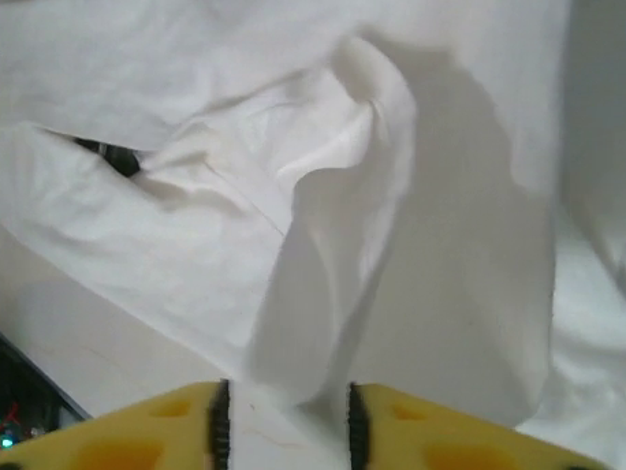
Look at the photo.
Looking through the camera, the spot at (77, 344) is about 43.3 centimeters away.
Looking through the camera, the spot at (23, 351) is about 50.7 centimeters away.
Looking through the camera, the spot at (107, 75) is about 38.1 centimeters away.
